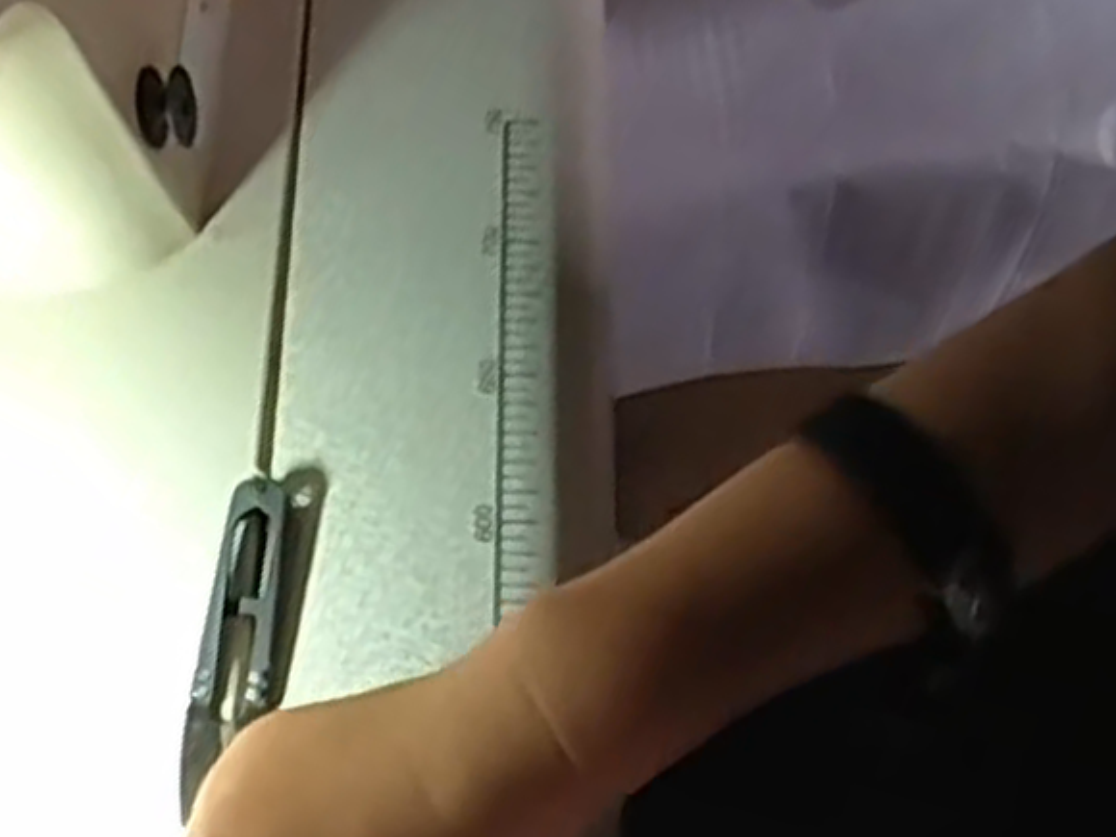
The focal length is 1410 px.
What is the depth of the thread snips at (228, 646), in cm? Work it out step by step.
Opposite edges: (257, 474), (186, 817)
True span ≈ 10.4 cm
Apparent span = √((257 - 186)² + (817 - 474)²) = 350 px
Depth = focal length × true span / apparent span = 1410 × 10.4 / 350 = 41.9 cm
